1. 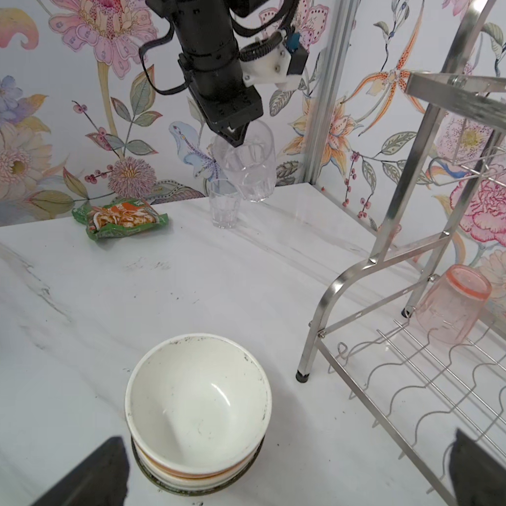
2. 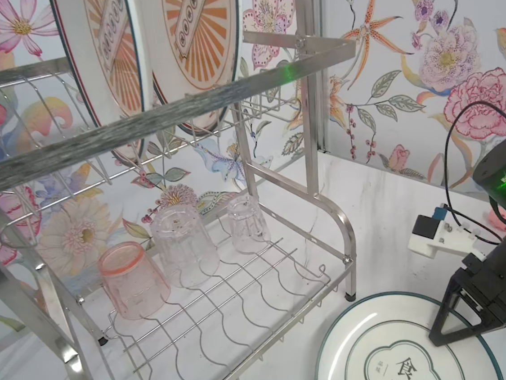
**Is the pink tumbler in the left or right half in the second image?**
left

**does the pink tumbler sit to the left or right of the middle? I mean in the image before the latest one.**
right

